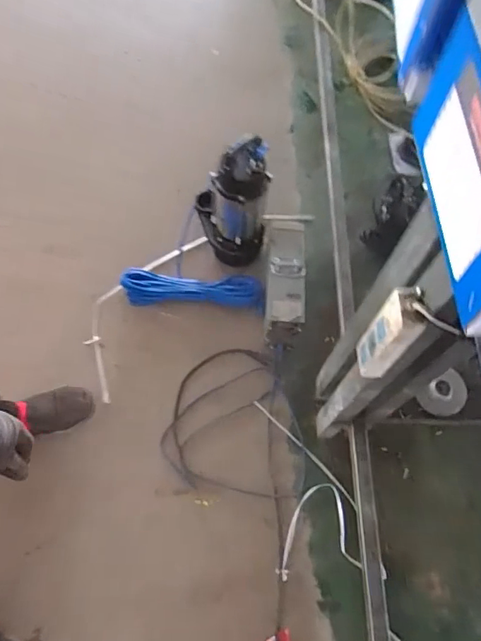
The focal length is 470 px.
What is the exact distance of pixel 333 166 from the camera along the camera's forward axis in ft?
4.284

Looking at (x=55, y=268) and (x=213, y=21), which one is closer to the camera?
(x=55, y=268)

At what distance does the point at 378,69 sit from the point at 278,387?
4.189 ft

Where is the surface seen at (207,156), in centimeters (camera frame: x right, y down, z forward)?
(-10.4, -51.5, 148.5)

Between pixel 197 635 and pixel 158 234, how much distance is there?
1005mm

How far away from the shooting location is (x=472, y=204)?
45.6cm

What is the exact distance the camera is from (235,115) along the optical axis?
1.505 m

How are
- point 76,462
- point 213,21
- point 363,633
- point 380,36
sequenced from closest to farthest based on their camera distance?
point 363,633 < point 76,462 < point 380,36 < point 213,21

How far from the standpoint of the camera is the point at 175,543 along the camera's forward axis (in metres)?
1.067

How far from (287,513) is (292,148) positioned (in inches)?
41.95

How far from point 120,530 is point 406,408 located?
2.269ft

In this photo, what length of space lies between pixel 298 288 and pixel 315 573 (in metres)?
0.643

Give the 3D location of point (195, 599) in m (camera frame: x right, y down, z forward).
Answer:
(-0.097, 0.603, 1.024)

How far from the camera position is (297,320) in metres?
1.143

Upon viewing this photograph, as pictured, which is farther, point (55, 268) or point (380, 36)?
point (380, 36)

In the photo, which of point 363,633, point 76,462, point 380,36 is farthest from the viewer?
point 380,36

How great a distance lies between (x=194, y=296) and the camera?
126.3 cm

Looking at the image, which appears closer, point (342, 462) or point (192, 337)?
point (342, 462)

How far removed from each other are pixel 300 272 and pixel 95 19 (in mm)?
1437

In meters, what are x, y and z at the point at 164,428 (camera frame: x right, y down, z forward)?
(-0.183, 0.259, 1.143)

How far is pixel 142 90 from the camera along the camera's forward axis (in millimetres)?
1713

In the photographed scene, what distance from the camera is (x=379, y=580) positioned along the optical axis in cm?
88.7

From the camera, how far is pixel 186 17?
1.799 meters
